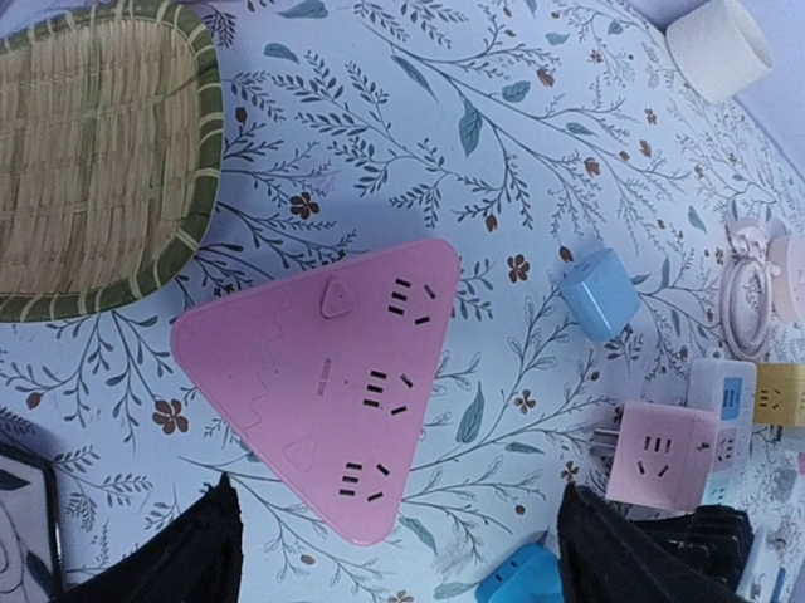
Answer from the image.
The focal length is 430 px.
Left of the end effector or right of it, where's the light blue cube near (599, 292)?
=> right
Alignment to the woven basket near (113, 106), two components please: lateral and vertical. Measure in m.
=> 0.152 m left / 0.102 m up
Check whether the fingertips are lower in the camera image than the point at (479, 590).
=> no
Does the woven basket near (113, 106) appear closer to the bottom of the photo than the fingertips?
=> no
